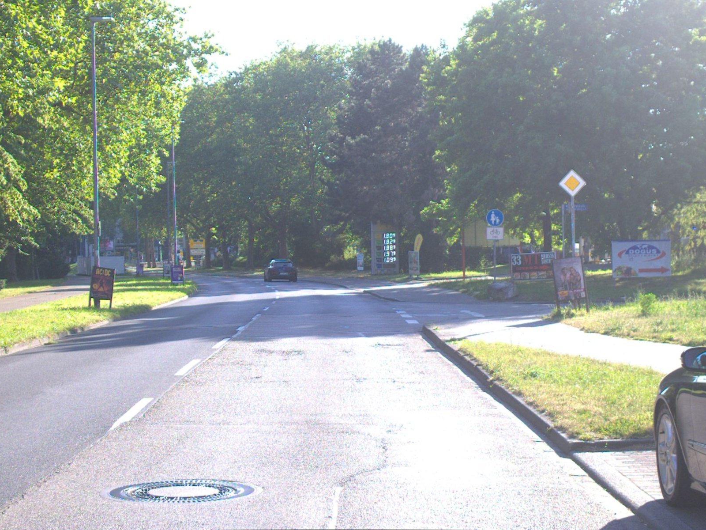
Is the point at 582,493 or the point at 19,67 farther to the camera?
the point at 19,67

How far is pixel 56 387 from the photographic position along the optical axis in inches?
722

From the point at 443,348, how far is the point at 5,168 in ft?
71.9

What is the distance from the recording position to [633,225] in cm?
5593

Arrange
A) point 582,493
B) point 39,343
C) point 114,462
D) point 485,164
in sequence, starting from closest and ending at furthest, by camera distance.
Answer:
point 582,493 < point 114,462 < point 39,343 < point 485,164

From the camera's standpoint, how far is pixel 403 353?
971 inches

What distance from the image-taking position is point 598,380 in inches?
662

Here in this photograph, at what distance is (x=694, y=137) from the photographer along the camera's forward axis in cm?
5213

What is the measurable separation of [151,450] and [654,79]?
148ft

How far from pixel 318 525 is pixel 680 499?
7.10ft

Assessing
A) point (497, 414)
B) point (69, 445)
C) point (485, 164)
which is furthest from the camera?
point (485, 164)

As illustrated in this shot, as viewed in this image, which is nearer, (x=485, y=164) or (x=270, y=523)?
(x=270, y=523)

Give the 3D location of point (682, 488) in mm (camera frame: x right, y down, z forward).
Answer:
(1948, 1310, 8976)

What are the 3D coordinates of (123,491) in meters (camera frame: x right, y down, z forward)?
(-1.51, 1.48, 9.94)

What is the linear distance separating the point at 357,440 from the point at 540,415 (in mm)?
2226

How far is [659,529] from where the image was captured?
340 inches

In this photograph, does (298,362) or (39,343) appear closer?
(298,362)

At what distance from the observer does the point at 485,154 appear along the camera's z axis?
59.8 metres

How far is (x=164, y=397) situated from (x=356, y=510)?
7.44 m

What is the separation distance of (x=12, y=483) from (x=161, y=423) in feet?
11.5

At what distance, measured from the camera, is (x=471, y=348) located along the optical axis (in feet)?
77.9

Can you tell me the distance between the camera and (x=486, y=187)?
58.3 m

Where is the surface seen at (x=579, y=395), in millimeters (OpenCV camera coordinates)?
(2260, 1291, 15130)
